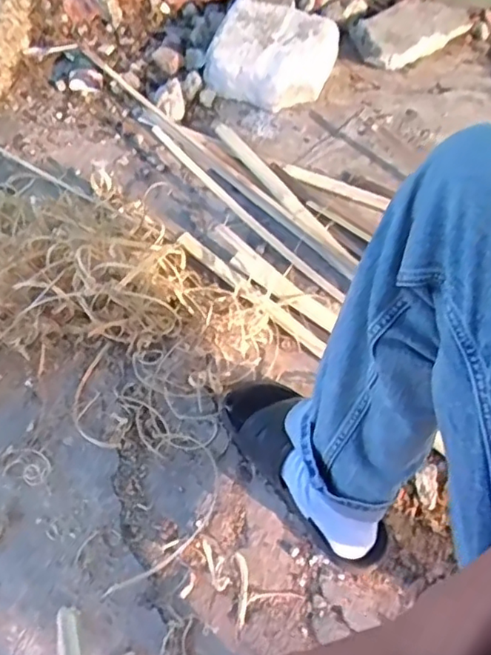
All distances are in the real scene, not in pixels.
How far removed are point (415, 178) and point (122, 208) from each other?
651 millimetres

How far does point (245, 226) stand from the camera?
1039mm

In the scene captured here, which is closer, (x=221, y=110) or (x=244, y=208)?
(x=244, y=208)

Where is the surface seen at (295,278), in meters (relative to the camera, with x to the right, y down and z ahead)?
(0.078, -0.079, 0.953)

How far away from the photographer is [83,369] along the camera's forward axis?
0.881 m

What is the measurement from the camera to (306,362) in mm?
889

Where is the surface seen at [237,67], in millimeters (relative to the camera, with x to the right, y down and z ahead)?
(-18, -521, 1183)

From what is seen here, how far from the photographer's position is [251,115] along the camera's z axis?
1218 millimetres

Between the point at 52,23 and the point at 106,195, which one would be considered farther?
the point at 52,23

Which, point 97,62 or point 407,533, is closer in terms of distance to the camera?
point 407,533

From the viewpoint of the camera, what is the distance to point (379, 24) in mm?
1311

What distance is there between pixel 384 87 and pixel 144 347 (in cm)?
79.6

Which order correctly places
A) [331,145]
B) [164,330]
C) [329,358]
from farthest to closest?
[331,145]
[164,330]
[329,358]

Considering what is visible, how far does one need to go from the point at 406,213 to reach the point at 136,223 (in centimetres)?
62.4

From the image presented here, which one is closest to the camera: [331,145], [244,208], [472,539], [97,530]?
[472,539]

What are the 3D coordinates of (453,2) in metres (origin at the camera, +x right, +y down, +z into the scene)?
(0.460, -0.722, 1.345)

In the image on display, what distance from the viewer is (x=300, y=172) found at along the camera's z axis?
3.587 ft

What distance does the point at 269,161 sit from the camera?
1.117 m

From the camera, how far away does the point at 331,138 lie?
3.882 ft

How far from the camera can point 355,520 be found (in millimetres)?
668

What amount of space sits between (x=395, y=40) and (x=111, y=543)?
1177mm

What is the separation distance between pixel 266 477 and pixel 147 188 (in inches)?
23.66

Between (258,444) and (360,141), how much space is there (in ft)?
2.177
